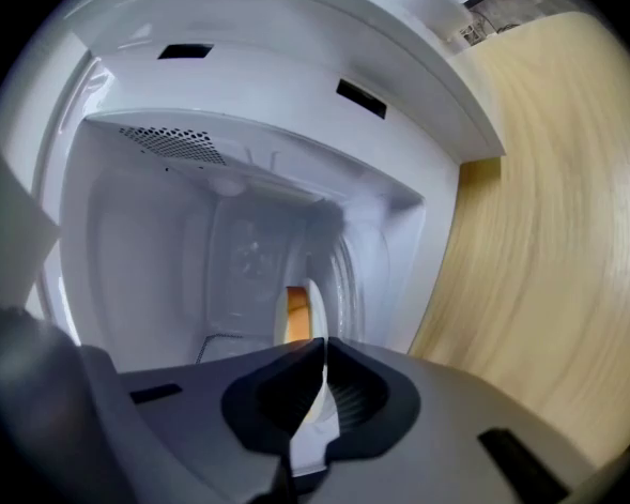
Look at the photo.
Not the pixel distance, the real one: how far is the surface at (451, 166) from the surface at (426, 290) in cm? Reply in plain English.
The distance of the surface at (451, 166) from the surface at (426, 290) is about 8.3 cm.
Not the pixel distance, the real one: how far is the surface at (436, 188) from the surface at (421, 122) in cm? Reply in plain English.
The distance of the surface at (436, 188) from the surface at (421, 122) is about 3.8 cm.
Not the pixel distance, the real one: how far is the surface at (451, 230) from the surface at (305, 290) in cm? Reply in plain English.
The distance of the surface at (451, 230) from the surface at (305, 290) is about 14.7 cm.
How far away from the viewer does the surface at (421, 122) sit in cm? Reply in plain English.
The z-distance from the camera to the surface at (421, 122) is 6.1 cm.
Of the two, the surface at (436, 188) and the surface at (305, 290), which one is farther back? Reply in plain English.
Between the surface at (436, 188) and the surface at (305, 290), the object deeper in the scene is the surface at (305, 290).
